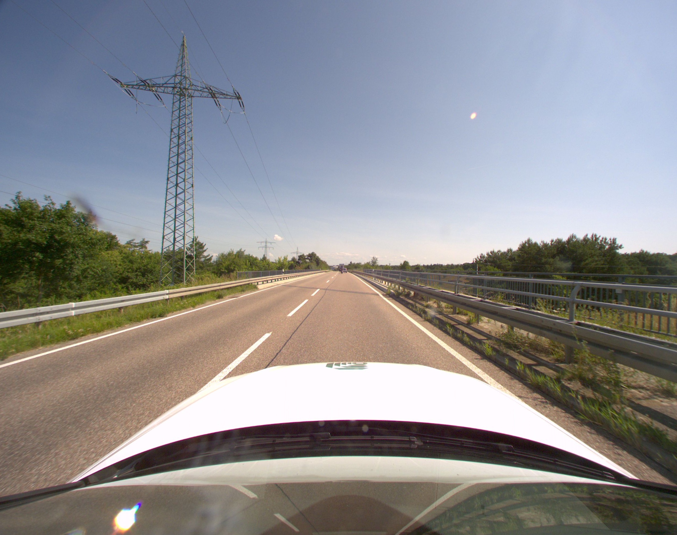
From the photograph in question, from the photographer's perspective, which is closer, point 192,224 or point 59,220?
point 59,220

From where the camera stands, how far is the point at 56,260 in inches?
445

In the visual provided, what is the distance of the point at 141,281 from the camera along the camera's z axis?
125ft

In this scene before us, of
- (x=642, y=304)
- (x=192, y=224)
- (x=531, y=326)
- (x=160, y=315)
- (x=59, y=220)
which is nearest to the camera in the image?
(x=531, y=326)

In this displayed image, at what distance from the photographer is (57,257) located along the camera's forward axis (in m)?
11.4

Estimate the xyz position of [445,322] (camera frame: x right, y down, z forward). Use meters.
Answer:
(2.61, 1.42, 6.47)

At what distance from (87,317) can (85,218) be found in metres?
8.88

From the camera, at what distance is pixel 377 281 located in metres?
26.5

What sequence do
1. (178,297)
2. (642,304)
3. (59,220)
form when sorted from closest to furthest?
(642,304), (178,297), (59,220)

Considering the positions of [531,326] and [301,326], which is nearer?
[531,326]

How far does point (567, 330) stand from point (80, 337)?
931 cm

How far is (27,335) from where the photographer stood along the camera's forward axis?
17.8 feet

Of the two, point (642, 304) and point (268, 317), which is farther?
point (268, 317)

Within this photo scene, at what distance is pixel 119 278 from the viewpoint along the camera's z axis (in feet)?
121

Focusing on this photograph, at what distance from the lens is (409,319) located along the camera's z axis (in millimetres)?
7662

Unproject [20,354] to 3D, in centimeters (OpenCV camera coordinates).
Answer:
(-601, 163, 472)

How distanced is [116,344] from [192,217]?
3620cm

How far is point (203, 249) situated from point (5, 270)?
159 feet

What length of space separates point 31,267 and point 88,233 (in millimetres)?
2723

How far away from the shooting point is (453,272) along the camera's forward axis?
14.1m

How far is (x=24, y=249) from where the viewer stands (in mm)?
10538

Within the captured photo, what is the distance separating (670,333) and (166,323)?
11.6 m

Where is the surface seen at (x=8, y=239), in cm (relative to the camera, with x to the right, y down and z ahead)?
(-1386, -109, 1049)
